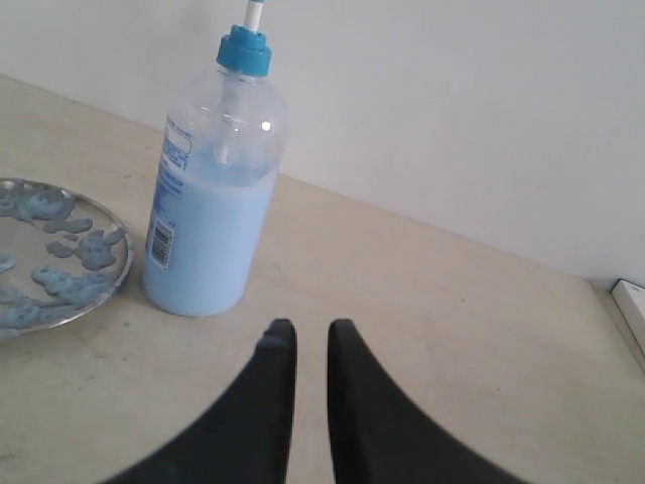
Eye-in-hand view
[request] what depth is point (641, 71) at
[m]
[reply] 0.555 metres.
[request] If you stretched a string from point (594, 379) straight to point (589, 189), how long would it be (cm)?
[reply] 24.8 centimetres.
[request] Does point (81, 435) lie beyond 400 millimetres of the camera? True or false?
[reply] False.
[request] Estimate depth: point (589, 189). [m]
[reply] 0.629 metres.
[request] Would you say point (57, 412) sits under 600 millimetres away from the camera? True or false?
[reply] True.
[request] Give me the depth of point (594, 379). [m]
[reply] 0.493 metres.
